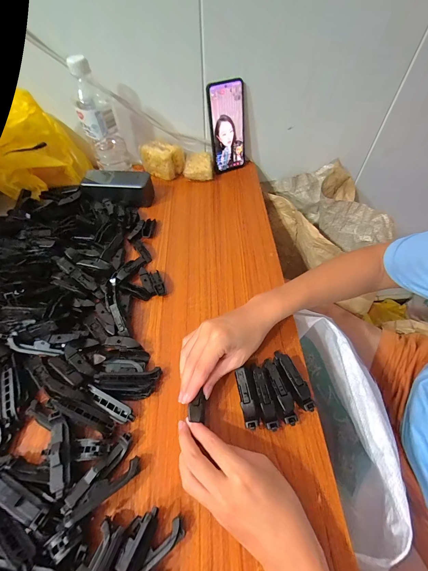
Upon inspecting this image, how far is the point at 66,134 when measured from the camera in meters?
0.54

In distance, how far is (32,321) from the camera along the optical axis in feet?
1.11

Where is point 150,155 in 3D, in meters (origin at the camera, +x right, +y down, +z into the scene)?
(-0.140, -0.286, 0.547)

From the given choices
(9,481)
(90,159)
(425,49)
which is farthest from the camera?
(90,159)

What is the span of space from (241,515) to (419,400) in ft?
1.19

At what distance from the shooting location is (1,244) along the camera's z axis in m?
0.38

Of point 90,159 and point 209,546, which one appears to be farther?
point 90,159

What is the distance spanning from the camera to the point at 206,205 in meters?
0.53

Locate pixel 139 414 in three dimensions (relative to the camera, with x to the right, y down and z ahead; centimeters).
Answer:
(-8.7, 15.1, 29.1)

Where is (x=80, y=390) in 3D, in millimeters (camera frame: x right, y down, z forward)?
(-152, 120, 284)

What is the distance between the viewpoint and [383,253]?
319 millimetres

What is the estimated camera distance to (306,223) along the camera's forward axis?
0.50 metres

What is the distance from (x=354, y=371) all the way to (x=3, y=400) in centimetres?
44.5

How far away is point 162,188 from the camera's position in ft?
1.85

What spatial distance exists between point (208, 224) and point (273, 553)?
449 mm

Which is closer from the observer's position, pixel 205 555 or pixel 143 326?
pixel 205 555

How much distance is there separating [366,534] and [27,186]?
768mm

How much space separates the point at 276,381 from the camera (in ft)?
0.95

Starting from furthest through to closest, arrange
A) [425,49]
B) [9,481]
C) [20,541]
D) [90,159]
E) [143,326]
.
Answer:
[90,159] > [425,49] > [143,326] > [9,481] > [20,541]

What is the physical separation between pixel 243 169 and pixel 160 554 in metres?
0.64

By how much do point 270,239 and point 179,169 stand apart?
291mm

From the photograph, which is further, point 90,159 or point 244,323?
point 90,159

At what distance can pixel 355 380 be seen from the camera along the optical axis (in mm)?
344
